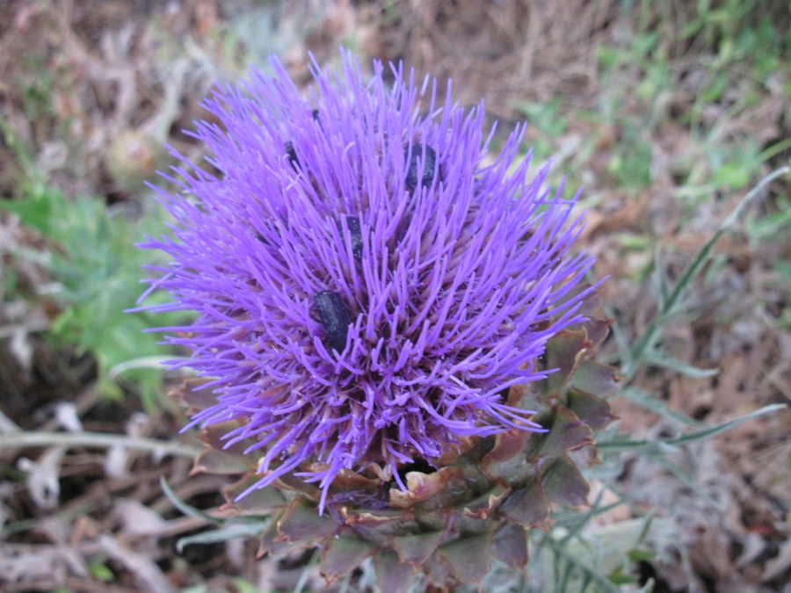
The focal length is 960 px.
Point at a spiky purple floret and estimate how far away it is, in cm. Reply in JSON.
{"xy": [368, 258], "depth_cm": 14.8}
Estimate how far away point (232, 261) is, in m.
0.161
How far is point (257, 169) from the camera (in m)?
0.165
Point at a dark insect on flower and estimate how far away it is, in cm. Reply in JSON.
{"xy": [332, 318], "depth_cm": 14.8}
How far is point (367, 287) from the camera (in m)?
0.153
